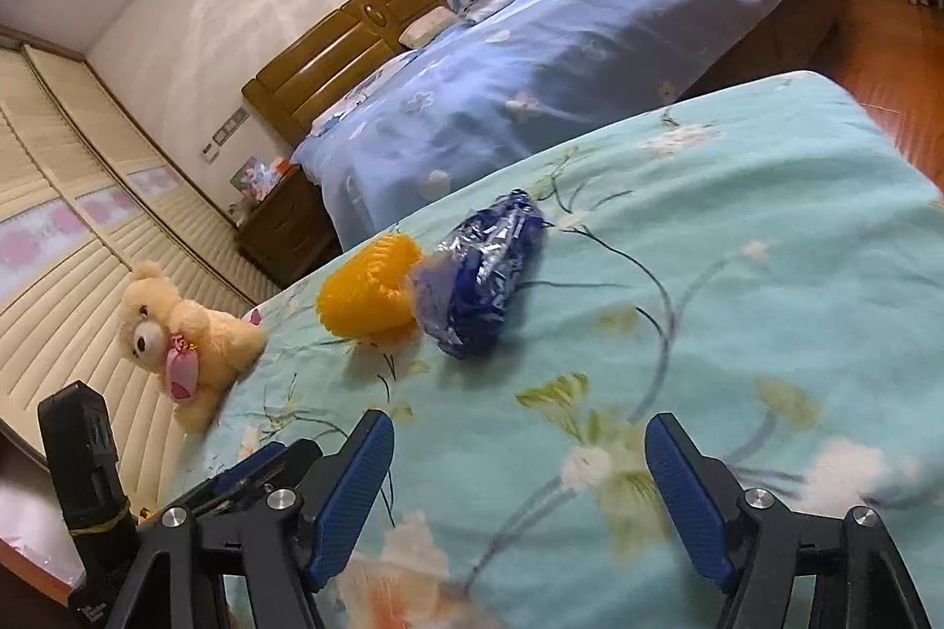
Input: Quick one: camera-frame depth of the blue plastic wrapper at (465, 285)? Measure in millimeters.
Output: Around 183 millimeters
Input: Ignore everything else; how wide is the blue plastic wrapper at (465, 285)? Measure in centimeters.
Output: Around 5 centimeters
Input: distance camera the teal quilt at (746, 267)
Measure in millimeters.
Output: Around 148 millimeters
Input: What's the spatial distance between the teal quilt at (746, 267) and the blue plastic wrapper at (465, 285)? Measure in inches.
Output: Around 5 inches
